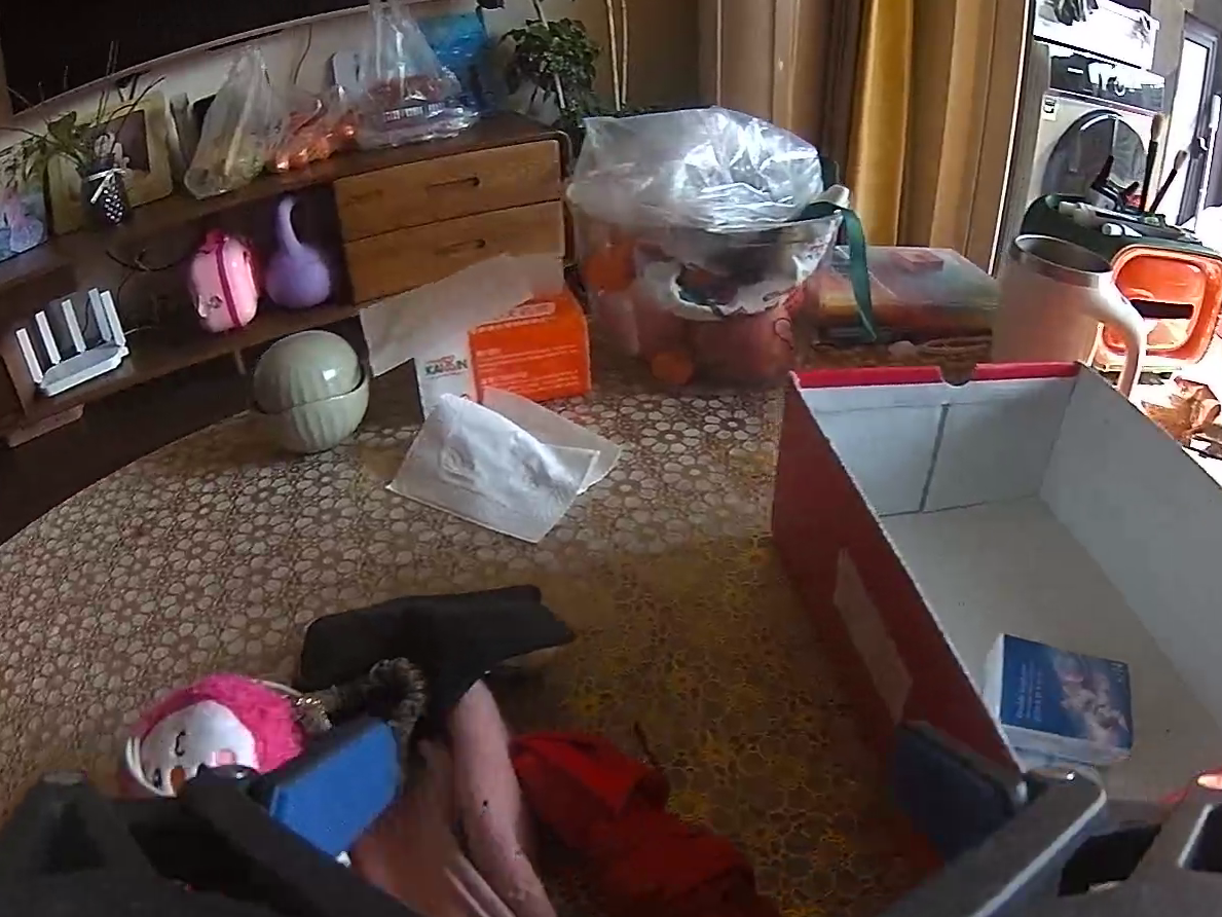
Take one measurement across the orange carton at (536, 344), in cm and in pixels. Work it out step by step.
Real size ≈ 8.7 cm
Opposite edges: (468, 353), (588, 338)
Apparent size = √((588 - 468)² + (353 - 338)²) = 121 px
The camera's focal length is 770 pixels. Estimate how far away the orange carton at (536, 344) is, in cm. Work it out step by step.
Depth = focal length × real size / apparent size = 770 × 8.7 / 121 = 55.4 cm
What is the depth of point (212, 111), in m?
1.146
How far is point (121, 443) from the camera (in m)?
1.382
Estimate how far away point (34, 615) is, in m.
0.397
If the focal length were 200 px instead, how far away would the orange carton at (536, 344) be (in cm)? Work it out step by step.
Depth = focal length × real size / apparent size = 200 × 8.7 / 121 = 14.4 cm
